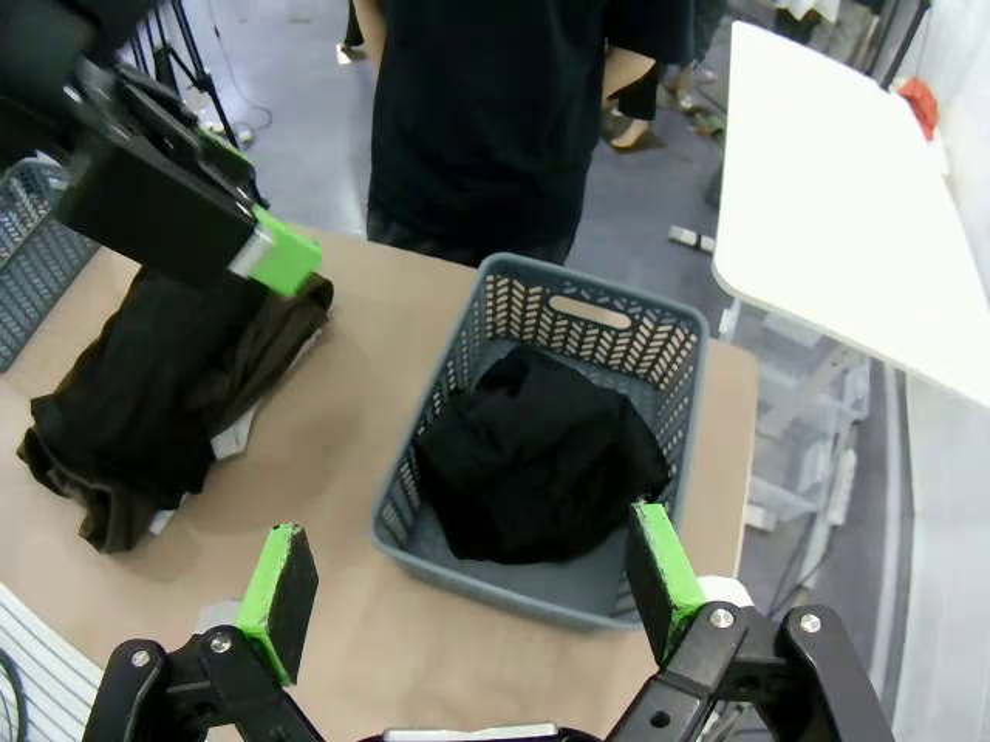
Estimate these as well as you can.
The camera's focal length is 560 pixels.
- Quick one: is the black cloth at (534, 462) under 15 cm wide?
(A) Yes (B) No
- (B) No
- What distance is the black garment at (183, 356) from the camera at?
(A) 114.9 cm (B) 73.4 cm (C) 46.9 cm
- (C) 46.9 cm
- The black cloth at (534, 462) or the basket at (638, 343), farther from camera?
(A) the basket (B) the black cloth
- (A) the basket
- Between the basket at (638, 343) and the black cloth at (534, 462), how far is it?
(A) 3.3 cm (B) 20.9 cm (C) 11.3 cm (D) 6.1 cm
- (B) 20.9 cm
